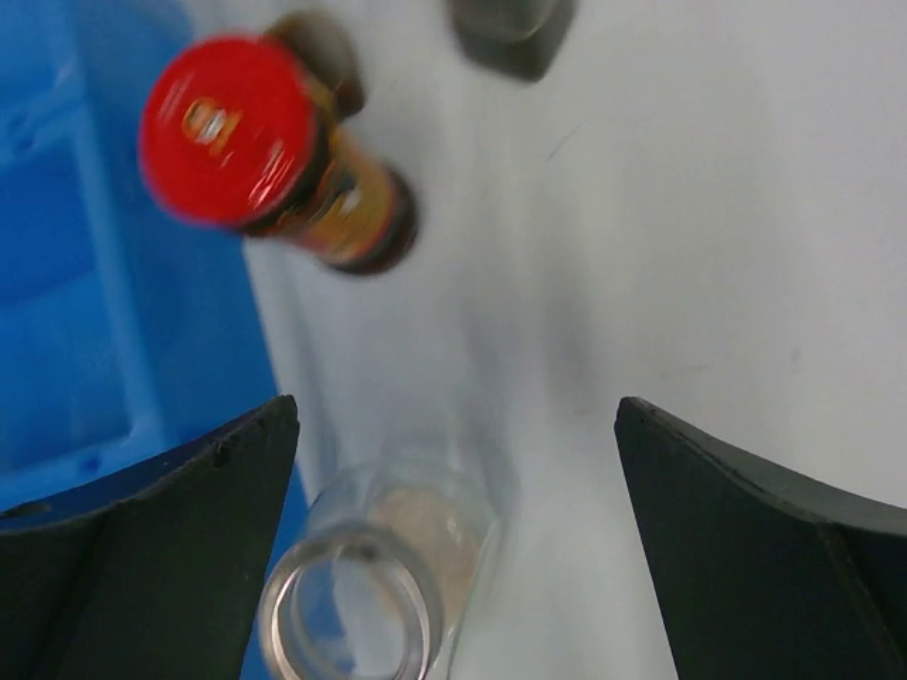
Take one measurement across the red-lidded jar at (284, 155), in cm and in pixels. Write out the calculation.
Physical size ≈ 5.7 cm
Opposite edges: (259, 236), (310, 77)
Apparent size = √((310 − 259)² + (236 − 77)²) = 167 px
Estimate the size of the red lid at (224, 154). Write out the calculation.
Physical size ≈ 6.2 cm
Opposite edges: (219, 222), (235, 36)
Apparent size = √((235 − 219)² + (222 − 36)²) = 187 px
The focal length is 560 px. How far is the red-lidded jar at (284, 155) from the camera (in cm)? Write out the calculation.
Depth = focal length × physical size ÷ apparent size = 560 × 5.7 ÷ 167 = 19.1 cm
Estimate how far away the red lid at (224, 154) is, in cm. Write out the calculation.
Depth = focal length × physical size ÷ apparent size = 560 × 6.2 ÷ 187 = 18.6 cm
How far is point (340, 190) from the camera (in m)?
0.21
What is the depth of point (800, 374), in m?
0.26
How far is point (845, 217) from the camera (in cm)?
25.5
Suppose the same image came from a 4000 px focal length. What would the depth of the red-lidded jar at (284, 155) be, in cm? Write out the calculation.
Depth = focal length × physical size ÷ apparent size = 4000 × 5.7 ÷ 167 = 136.5 cm
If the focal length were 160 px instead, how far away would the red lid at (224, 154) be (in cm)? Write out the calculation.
Depth = focal length × physical size ÷ apparent size = 160 × 6.2 ÷ 187 = 5.3 cm
